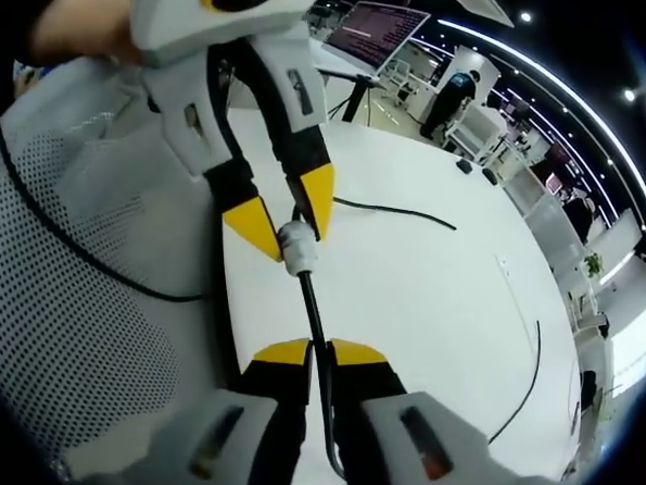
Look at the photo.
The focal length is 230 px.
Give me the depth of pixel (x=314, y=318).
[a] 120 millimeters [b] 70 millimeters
a
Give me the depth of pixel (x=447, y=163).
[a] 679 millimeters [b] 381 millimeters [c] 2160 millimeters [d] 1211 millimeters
a
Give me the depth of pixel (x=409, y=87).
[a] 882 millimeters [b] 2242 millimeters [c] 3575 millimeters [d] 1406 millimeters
c
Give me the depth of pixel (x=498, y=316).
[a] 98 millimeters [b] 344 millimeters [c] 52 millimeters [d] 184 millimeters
b
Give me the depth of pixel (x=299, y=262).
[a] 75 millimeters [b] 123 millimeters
b
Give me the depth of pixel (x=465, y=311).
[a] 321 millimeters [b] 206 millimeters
a
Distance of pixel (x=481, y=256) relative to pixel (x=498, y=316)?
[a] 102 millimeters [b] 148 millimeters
b
